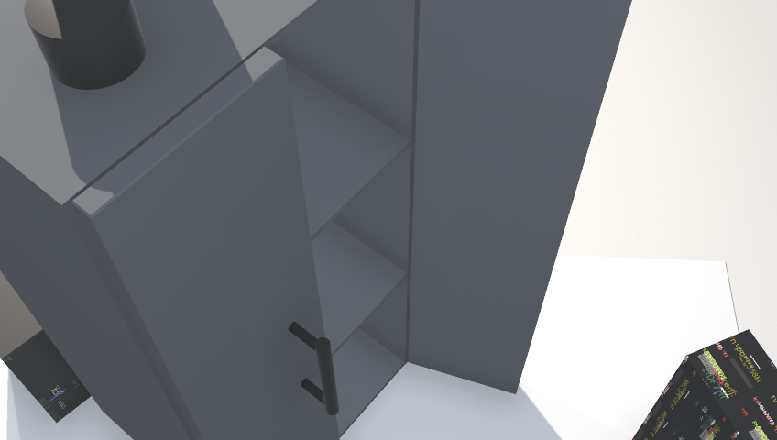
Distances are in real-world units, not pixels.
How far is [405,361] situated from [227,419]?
37.6cm

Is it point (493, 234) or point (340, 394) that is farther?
point (340, 394)

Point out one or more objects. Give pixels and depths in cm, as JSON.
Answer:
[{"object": "box", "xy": [36, 357], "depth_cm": 85.1}]

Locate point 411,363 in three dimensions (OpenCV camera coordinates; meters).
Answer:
(0.026, 0.159, 0.982)

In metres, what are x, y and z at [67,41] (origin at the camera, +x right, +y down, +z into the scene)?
(-0.145, -0.080, 0.398)

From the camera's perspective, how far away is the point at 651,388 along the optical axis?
0.968 m

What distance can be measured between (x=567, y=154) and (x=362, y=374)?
443mm

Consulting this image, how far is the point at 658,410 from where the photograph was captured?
2.777 ft

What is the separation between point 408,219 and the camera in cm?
74.4

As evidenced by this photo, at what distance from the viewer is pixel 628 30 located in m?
2.168

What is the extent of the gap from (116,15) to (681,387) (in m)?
0.594

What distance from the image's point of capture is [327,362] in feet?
2.041

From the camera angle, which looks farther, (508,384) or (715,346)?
(508,384)

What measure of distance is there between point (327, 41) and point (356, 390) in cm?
45.0

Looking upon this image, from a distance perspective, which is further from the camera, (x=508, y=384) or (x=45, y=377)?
(x=508, y=384)

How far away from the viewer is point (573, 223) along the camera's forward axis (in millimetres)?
1854

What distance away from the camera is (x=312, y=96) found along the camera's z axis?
0.680m

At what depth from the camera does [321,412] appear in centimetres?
79.0
